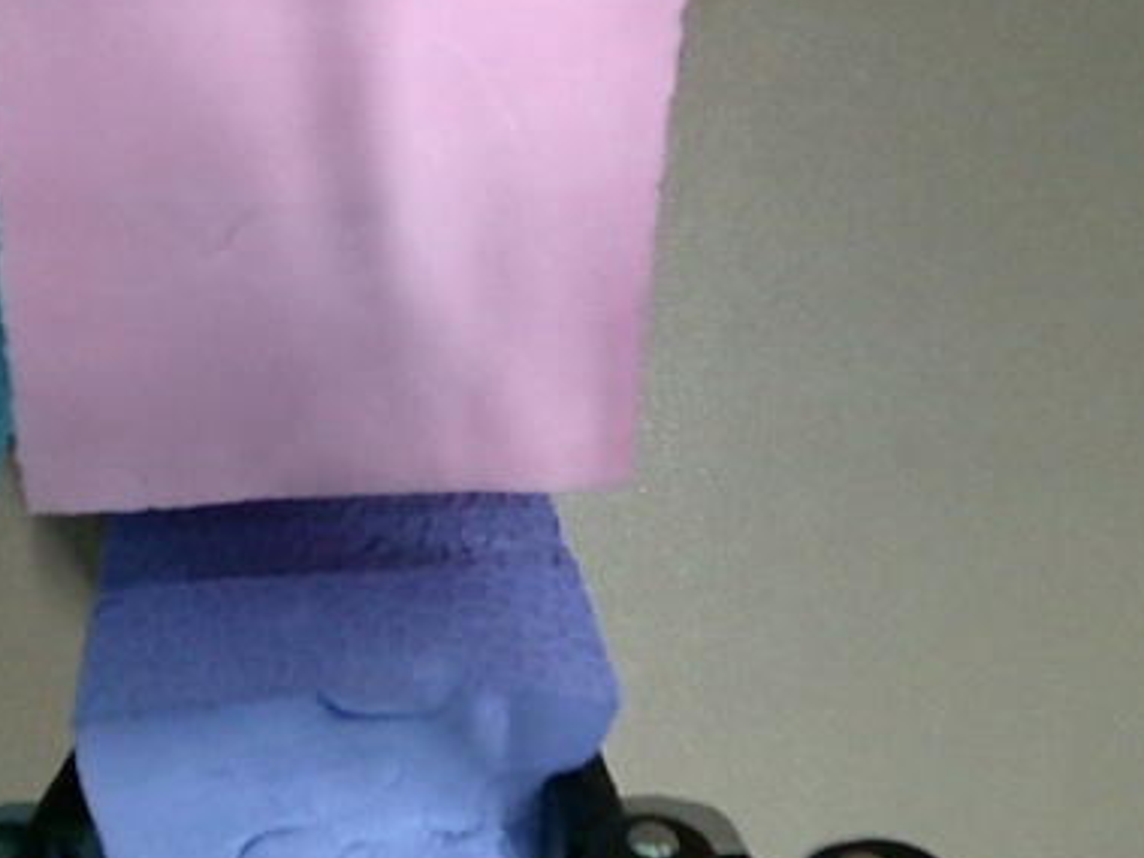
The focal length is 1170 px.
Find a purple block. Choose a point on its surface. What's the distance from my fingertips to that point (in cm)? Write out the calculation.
Where the fingertips would meet: pixel (343, 729), depth: about 16.4 cm
Purple block: pixel (336, 693), depth: about 12.0 cm
Ahead = object depth - fingertip depth = 12.0 - 16.4 = -4.4 cm
Right of the fingertips: about 0.2 cm
Down from the fingertips: about -2.0 cm
Total distance = sqrt(ahead^2 + right^2 + down^2) = sqrt((-4.4)^2 + 0.2^2 + (-2.0)^2) = 4.8 cm
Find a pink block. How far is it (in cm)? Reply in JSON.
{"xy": [324, 119], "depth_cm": 10.4}
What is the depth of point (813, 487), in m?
0.202
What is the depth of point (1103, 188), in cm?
18.5
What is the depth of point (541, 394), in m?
0.118
